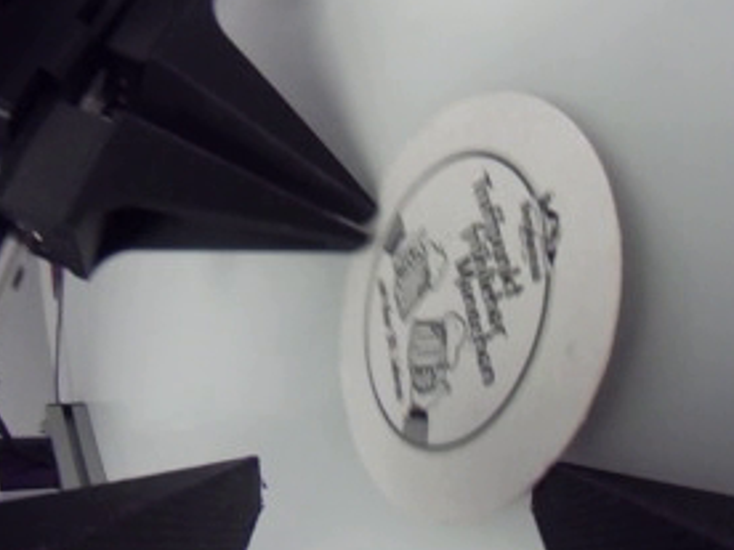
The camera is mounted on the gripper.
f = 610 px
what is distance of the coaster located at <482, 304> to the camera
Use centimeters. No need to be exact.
Around 13 cm.

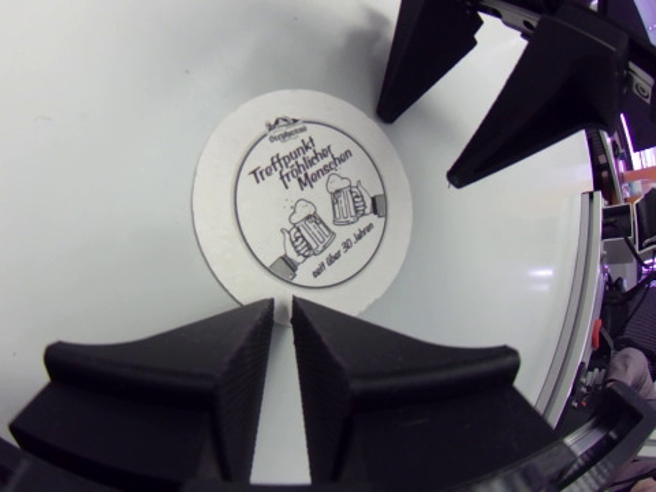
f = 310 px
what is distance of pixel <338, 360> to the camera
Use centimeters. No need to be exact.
Around 6 cm.

